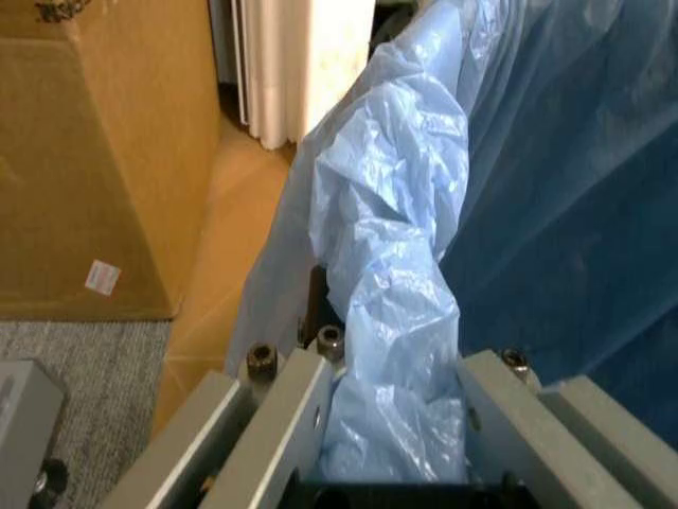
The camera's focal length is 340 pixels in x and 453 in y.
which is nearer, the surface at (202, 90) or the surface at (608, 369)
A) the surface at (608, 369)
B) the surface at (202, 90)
A
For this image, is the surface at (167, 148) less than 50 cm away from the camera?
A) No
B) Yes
B
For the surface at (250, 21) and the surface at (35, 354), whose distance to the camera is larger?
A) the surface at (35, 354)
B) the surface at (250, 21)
B
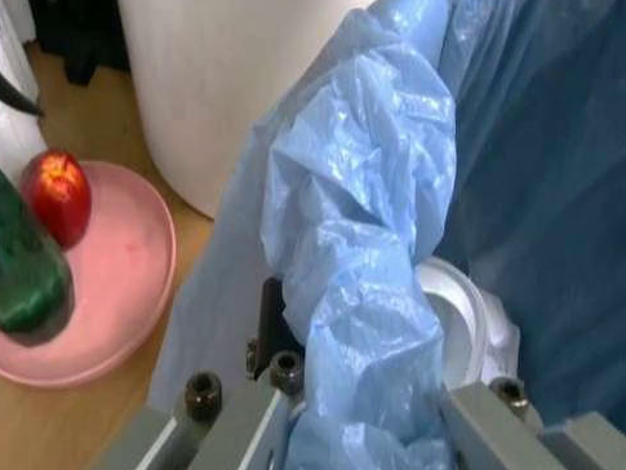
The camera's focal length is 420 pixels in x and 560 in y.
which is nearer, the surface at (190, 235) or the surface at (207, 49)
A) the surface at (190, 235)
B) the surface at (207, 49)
B
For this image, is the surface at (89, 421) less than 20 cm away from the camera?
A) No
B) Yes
A
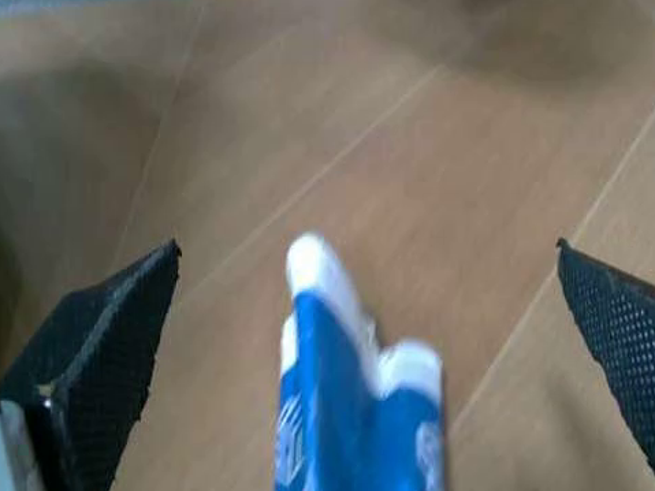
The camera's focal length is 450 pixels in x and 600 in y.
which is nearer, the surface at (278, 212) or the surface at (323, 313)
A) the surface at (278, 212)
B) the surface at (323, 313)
B
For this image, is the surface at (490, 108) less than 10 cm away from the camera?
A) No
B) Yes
A
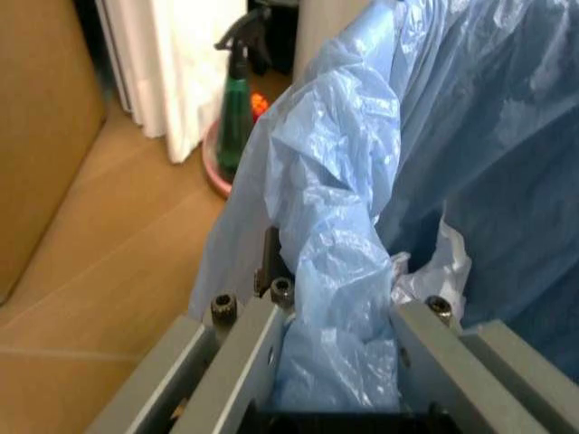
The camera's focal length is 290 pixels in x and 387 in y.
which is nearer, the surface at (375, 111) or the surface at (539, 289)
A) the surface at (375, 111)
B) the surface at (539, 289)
A
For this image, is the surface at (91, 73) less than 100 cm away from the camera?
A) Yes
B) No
A
